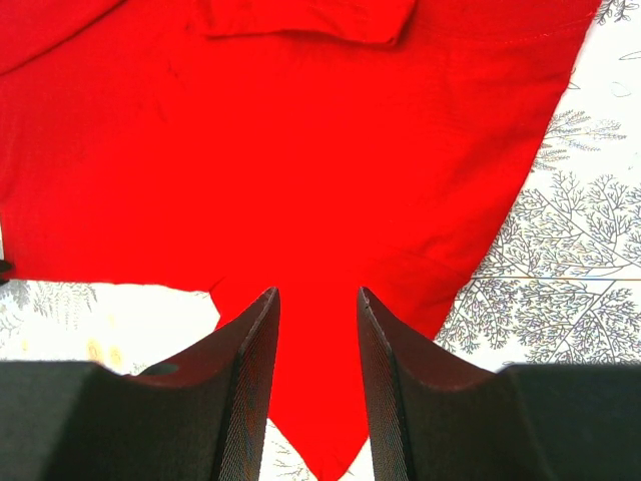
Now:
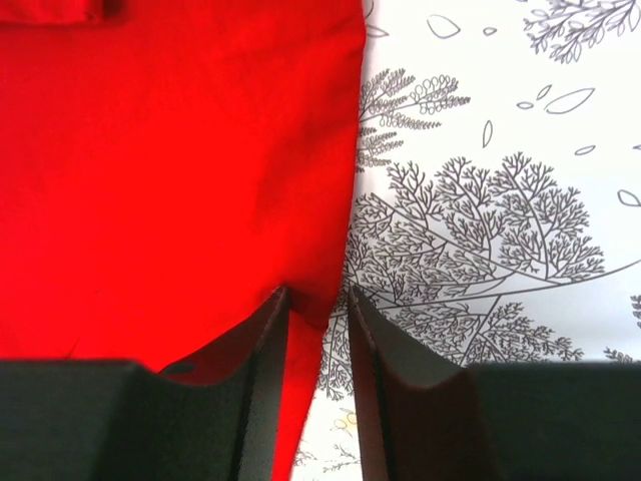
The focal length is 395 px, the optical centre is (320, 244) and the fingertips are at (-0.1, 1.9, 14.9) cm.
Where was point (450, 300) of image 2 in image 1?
[573, 278]
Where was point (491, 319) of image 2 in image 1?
[603, 299]
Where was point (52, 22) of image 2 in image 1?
[359, 40]
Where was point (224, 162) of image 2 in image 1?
[433, 148]
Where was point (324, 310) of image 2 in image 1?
[465, 272]
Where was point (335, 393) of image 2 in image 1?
[449, 346]
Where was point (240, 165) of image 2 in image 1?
[446, 152]
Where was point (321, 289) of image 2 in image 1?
[468, 256]
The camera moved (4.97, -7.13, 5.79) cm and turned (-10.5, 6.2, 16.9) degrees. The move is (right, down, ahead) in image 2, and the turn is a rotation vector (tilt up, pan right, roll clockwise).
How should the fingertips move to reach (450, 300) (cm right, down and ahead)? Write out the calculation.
In image 1: (573, 278)
Lens distortion: small
Without the rotation = (573, 278) rotated by (10.5, -6.2, -16.9) degrees = (509, 141)
Shift in y = 141 − 300 = -159 px
Pixels from centre = 141 − 244 = -103 px
Depth = (focal length × move down − pixels from centre × move ahead) ÷ shift = (395 × (-7.13) − (-103) × 5.79) ÷ (-159) = (-2816.35 − (-596.37)) ÷ (-159) = -2219.98 ÷ (-159) = 14.0 cm
Right of the camera = (x − centre x) × depth ÷ focal length = (450 − 320) × 14.0 ÷ 395 = 4.6 cm
Down from the camera = (y − centre y) × depth ÷ focal length = (300 − 244) × 14.0 ÷ 395 = 2.0 cm
Offset = (right, down, depth) − fingertips = (4.6, 2.0, 14.0) − (-0.1, 1.9, 14.9) = (4.7, 0.1, -0.9) cm
Between the fingers? maybe
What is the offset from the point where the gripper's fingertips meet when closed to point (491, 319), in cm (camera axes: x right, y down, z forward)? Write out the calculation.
In image 1: (603, 299)
Lens distortion: small
Without the rotation = (603, 299) rotated by (10.5, -6.2, -16.9) degrees = (539, 152)
Shift in y = 152 − 319 = -167 px
Pixels from centre = 152 − 244 = -92 px
Depth = (focal length × move down − pixels from centre × move ahead) ÷ shift = (395 × (-7.13) − (-92) × 5.79) ÷ (-167) = (-2816.35 − (-532.68)) ÷ (-167) = -2283.67 ÷ (-167) = 13.7 cm
Right of the camera = (x − centre x) × depth ÷ focal length = (491 − 320) × 13.7 ÷ 395 = 5.9 cm
Down from the camera = (y − centre y) × depth ÷ focal length = (319 − 244) × 13.7 ÷ 395 = 2.6 cm
Offset = (right, down, depth) − fingertips = (5.9, 2.6, 13.7) − (-0.1, 1.9, 14.9) = (6.0, 0.7, -1.2) cm
Between the fingers? no
